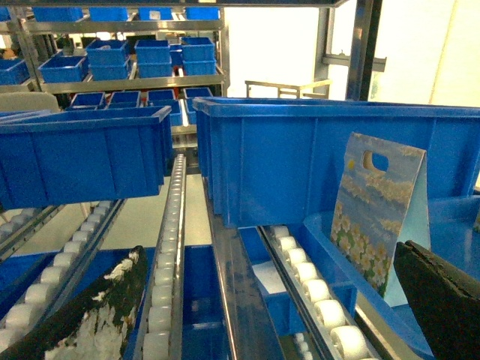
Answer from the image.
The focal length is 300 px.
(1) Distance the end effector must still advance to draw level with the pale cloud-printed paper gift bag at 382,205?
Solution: about 16.4 cm
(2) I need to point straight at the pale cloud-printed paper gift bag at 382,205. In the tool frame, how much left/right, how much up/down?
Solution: right by 12.4 cm; down by 9.4 cm
